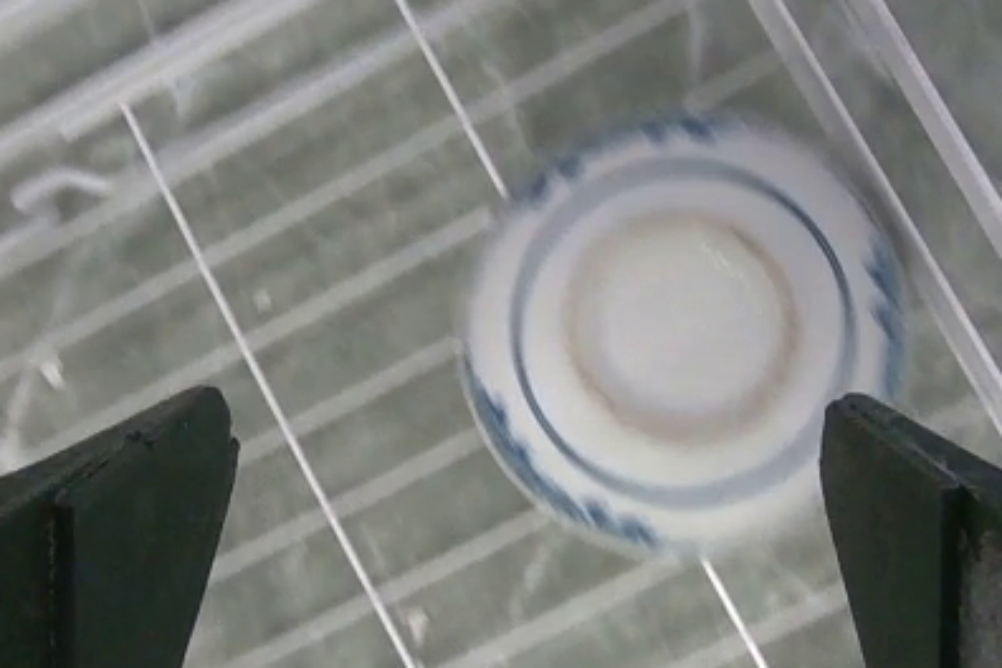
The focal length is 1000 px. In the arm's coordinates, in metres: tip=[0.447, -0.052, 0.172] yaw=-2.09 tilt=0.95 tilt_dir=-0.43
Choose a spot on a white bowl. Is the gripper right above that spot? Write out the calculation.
White bowl: at (686, 287)
Spot straight below the gripper: (594, 384)
Offset right in the image: about 0.021 m
Offset up in the image: about 0.024 m
Image right, in the arm's axes = (cos(yaw), sin(yaw)) = (cos(-2.09), sin(-2.09)) = (-0.496, -0.868)
Image up, in the arm's axes = (-sin(yaw), cos(yaw)) = (0.868, -0.496)
Move = offset right * image right + offset up * image up = 0.021 * (-0.496, -0.868) + 0.024 * (0.868, -0.496) = (0.010, -0.030) m
Target = tip + move = (0.447, -0.052) + (0.010, -0.030) = (0.457, -0.082) m
Distance to move = sqrt(0.010^2 + (-0.030)^2) = 0.032 m
Lined up (within 0.02 m)? 0.032 >= 0.02, so no
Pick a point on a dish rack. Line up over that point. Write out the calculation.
Dish rack: at (180, 115)
Spot straight below the gripper: (594, 384)
Offset right in the image: about -0.145 m
Offset up in the image: about 0.085 m
Image right, in the arm's axes = (cos(yaw), sin(yaw)) = (cos(-2.09), sin(-2.09)) = (-0.496, -0.868)
Image up, in the arm's axes = (-sin(yaw), cos(yaw)) = (0.868, -0.496)
Move = offset right * image right + offset up * image up = -0.145 * (-0.496, -0.868) + 0.085 * (0.868, -0.496) = (0.146, 0.084) m
Target = tip + move = (0.447, -0.052) + (0.146, 0.084) = (0.593, 0.032) m
Distance to move = sqrt(0.146^2 + 0.084^2) = 0.168 m
Already lined up (within 0.02 m)? 0.168 >= 0.02, so no
